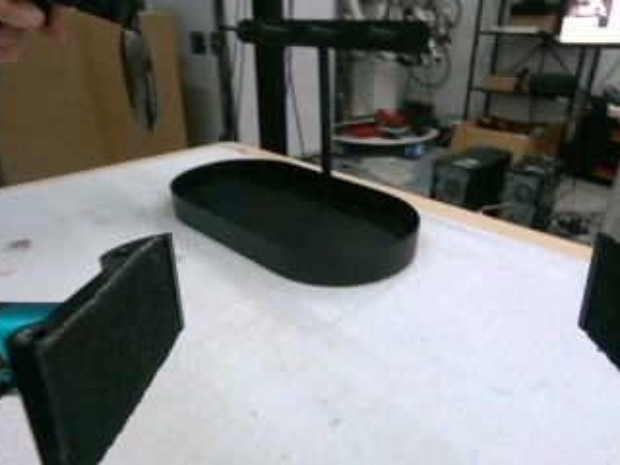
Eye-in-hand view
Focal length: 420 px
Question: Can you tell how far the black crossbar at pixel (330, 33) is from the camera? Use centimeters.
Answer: 38.2 centimeters or so.

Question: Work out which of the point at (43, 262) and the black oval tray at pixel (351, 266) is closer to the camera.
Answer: The black oval tray at pixel (351, 266), by the look of it.

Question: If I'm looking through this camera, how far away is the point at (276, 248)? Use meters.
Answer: Approximately 0.343 meters.

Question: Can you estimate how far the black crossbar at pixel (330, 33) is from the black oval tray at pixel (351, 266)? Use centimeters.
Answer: Best guess: 21.5 centimeters.

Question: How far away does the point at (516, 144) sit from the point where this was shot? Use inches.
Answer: Roughly 89.0 inches from the viewpoint.

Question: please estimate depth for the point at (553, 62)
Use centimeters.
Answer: Approximately 272.7 centimeters.

